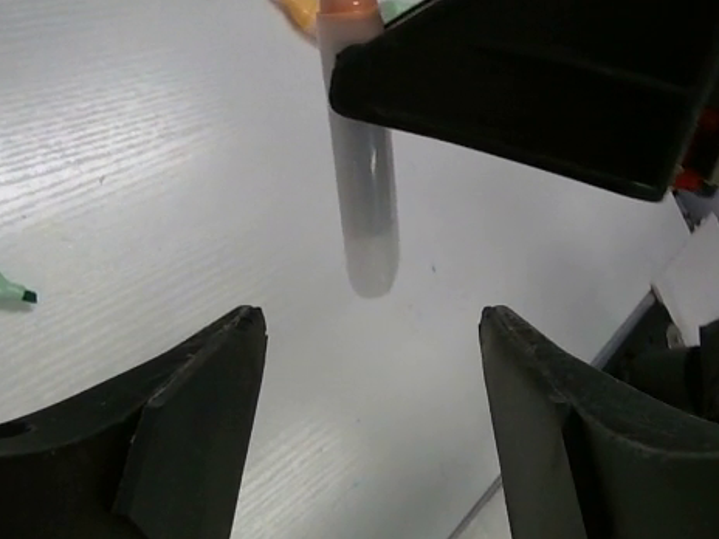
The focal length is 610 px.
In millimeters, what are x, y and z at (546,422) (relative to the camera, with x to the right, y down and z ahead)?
(26, 21, 84)

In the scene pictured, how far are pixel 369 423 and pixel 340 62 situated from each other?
0.247m

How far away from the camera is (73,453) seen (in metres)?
0.066

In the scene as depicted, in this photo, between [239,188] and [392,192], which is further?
[239,188]

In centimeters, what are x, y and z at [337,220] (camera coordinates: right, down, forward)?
(-1.3, -2.9, 36.4)

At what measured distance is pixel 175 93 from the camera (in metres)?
0.322

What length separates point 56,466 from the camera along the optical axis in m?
0.063

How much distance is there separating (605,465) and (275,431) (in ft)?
0.877

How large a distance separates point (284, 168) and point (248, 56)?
0.069 metres

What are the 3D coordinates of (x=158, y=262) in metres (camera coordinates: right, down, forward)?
(-0.096, -0.004, 0.297)

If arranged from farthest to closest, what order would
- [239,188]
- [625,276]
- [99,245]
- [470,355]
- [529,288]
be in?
[625,276] → [529,288] → [470,355] → [239,188] → [99,245]

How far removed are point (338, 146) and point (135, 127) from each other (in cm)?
18.8

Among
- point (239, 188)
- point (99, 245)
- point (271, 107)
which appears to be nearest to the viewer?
point (99, 245)

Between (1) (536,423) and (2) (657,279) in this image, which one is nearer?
(1) (536,423)

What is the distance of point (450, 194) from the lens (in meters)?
0.426

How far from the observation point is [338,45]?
0.138 meters

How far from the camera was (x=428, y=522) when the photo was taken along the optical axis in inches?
13.86

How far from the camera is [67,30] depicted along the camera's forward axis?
0.296 m

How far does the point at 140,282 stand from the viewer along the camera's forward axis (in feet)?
0.951

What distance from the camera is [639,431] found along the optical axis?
70mm

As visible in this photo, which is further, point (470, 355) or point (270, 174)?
point (470, 355)

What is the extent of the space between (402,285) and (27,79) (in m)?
0.227

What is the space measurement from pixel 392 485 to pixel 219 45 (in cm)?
26.7
